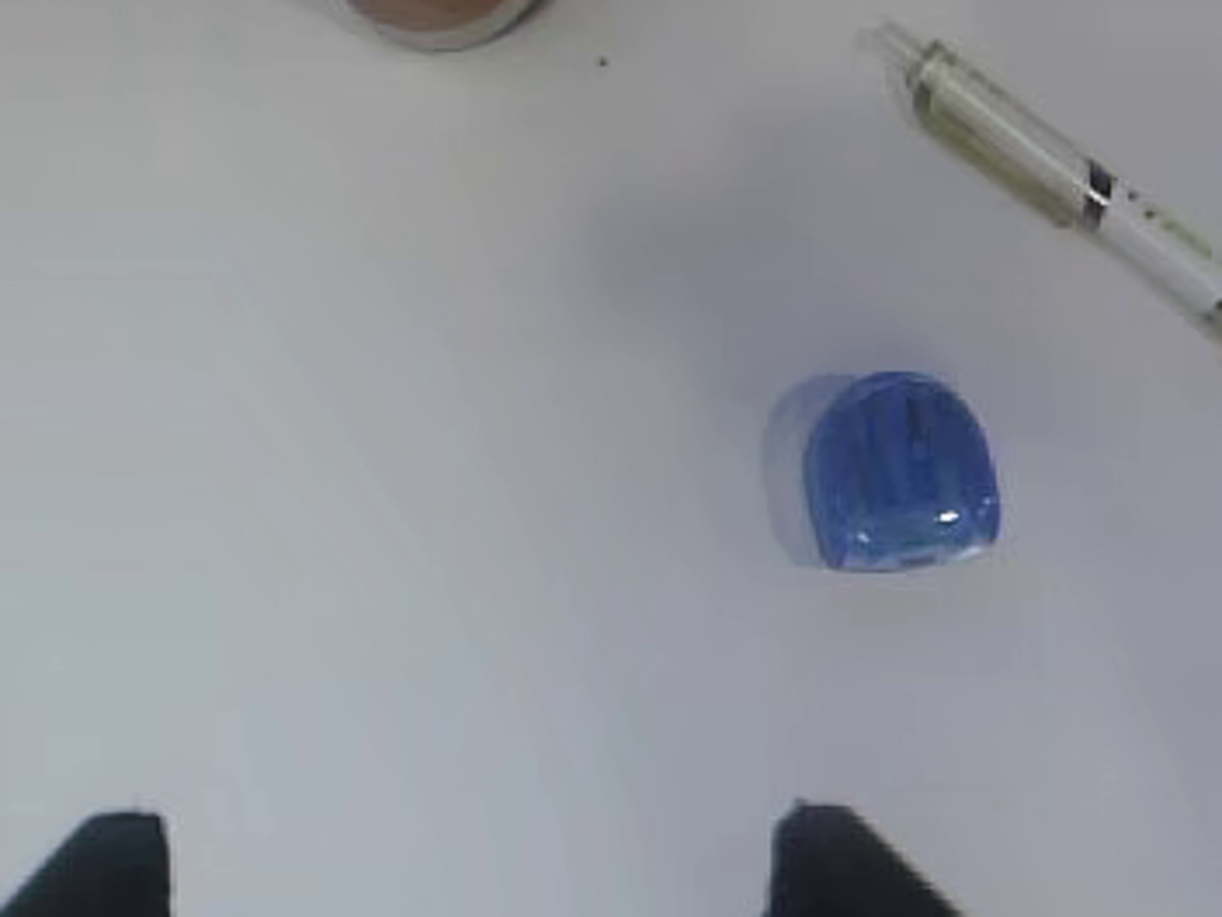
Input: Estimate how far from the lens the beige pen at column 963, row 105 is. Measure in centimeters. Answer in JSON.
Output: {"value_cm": 37.7}
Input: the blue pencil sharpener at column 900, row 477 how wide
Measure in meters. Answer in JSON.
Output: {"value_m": 0.037}
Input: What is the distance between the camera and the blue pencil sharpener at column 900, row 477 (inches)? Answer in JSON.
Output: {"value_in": 13.9}
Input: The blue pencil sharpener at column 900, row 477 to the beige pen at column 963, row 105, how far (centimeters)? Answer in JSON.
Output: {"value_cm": 8.7}
